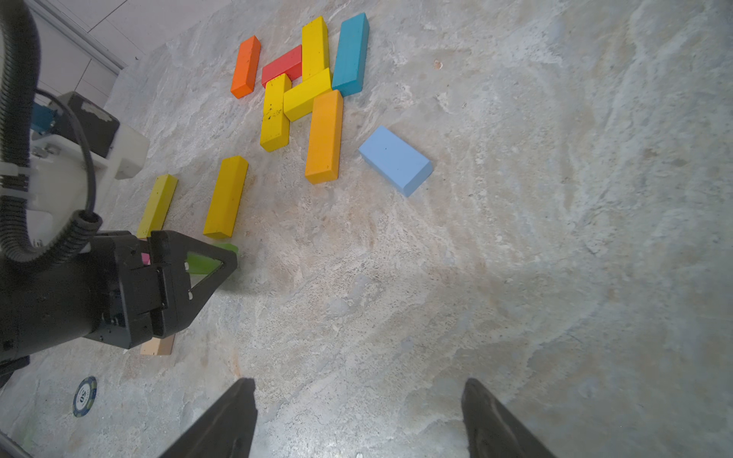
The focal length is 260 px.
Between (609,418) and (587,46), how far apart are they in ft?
0.74

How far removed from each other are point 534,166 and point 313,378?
214 millimetres

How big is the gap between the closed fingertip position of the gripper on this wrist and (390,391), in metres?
0.09

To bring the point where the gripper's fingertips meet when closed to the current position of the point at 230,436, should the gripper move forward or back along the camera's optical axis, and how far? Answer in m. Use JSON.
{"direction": "back", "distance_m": 0.018}

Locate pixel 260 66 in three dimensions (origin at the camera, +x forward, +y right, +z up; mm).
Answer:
(359, -132, 229)

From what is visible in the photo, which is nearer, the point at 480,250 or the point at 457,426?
the point at 457,426

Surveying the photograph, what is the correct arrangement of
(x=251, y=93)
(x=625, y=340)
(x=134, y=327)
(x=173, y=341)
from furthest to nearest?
(x=251, y=93), (x=173, y=341), (x=134, y=327), (x=625, y=340)

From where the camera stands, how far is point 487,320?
0.16 meters

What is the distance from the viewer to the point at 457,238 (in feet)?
0.60

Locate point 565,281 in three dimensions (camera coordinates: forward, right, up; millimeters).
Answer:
(152, 125, -22)

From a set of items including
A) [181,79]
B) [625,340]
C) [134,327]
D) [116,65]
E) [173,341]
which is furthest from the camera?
[116,65]

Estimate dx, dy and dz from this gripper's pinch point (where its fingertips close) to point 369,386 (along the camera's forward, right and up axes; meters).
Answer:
(0.084, 0.009, -0.043)

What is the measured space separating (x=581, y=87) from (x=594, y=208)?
0.281 feet

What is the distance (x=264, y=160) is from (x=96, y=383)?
31.5 cm

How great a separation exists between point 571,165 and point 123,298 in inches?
11.53

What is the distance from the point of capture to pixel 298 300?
0.22 m

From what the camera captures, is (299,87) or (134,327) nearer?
(134,327)

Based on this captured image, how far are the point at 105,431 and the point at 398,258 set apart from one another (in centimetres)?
35.4

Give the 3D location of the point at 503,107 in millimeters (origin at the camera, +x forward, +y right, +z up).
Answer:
(198, 114, 96)

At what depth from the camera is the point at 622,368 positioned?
13.2 centimetres

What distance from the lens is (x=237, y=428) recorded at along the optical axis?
8.1 cm

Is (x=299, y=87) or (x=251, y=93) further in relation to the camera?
(x=251, y=93)

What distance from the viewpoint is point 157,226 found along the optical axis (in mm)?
340

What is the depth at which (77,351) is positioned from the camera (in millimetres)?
338

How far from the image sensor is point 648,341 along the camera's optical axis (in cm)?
13.1

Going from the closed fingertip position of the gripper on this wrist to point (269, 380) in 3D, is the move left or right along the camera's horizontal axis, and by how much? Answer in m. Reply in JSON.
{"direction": "left", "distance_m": 0.071}

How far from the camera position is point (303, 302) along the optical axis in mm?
220
